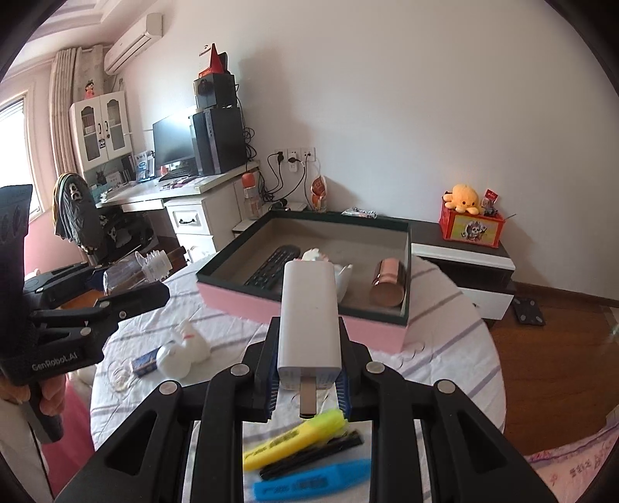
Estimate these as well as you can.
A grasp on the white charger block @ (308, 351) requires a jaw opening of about 2.2cm.
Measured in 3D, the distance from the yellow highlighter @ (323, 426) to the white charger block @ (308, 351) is 14.4cm.
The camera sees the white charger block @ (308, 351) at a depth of 7.8cm.
